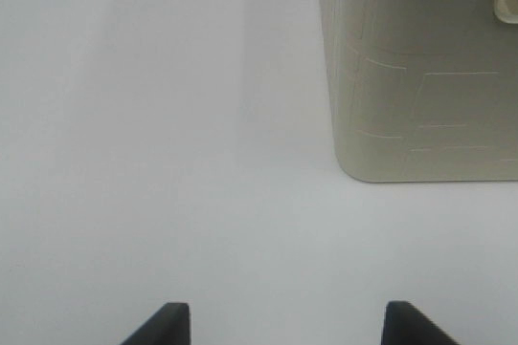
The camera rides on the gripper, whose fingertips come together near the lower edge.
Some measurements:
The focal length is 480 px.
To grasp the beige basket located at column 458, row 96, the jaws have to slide right.
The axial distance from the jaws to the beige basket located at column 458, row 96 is 216 millimeters.
